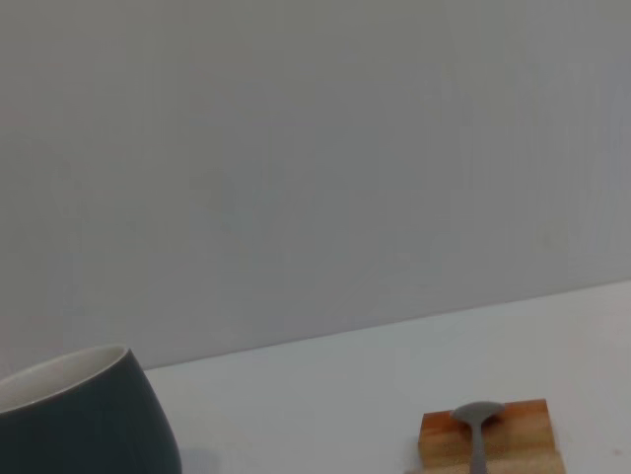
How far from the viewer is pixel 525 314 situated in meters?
0.462

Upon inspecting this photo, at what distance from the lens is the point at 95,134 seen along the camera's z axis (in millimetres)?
533

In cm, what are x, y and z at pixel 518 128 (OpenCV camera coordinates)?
(15.3, -8.5, 46.8)

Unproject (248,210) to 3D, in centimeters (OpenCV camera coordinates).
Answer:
(-6.4, -2.4, 52.3)

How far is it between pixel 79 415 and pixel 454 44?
1.189ft

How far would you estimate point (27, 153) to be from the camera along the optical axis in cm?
55.2

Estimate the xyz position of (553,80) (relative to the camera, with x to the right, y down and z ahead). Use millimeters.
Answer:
(175, -119, 456)

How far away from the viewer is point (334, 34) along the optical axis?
47.1cm

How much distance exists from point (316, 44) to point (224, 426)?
295mm

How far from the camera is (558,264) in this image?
1.599 feet

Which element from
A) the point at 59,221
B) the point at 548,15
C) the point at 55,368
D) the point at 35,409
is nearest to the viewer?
the point at 35,409

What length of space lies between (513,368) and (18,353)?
499 millimetres

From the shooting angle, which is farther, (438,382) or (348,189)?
(348,189)

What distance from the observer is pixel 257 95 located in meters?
0.494

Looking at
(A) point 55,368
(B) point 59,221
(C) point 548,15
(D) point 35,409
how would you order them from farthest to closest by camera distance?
(B) point 59,221, (C) point 548,15, (A) point 55,368, (D) point 35,409

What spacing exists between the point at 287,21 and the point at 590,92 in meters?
0.238

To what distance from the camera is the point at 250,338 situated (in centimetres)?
55.4

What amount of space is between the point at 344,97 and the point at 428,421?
0.273 m

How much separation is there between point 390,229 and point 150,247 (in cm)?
22.3

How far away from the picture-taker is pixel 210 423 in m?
0.417

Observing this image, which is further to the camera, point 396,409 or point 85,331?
point 85,331

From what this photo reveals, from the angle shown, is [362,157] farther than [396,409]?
Yes

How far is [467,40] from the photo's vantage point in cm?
45.7
